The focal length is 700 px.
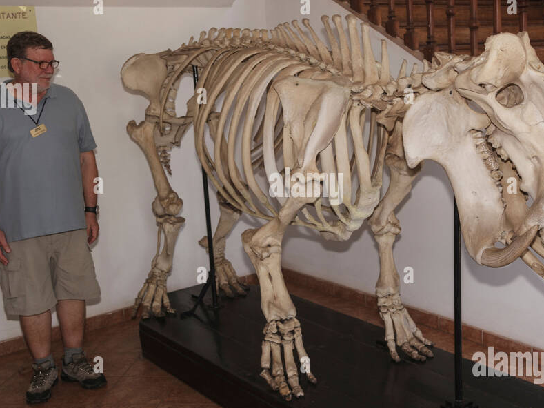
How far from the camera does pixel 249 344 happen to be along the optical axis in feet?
14.6

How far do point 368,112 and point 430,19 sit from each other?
0.80 meters

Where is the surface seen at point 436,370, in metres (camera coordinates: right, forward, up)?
(0.91, 3.81, -0.92)

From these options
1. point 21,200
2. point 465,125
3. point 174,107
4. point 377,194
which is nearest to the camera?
point 465,125

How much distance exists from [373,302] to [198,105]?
2.47 m

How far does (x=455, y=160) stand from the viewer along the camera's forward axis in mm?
2658

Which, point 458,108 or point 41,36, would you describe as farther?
point 41,36

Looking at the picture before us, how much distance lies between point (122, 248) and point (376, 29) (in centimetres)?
274

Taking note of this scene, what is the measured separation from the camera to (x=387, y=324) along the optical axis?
400cm

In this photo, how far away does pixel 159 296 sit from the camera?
17.4 feet

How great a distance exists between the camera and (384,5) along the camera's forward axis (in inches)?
227

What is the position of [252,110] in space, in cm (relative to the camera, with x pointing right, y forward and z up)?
(-10, 385, 51)

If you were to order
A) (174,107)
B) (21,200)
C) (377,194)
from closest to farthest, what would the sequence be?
1. (377,194)
2. (21,200)
3. (174,107)

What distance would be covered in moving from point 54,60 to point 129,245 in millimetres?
1914

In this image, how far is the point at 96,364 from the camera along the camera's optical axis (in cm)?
502

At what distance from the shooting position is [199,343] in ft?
14.9

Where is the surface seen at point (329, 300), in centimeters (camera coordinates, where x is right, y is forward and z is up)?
(52, 630, -87)

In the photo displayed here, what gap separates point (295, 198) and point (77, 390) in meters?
2.24

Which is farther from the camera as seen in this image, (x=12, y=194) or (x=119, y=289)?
(x=119, y=289)

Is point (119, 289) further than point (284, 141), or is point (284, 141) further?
point (119, 289)

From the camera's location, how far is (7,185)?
4345 mm

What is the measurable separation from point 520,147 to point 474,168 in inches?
11.1

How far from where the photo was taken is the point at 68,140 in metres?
4.57
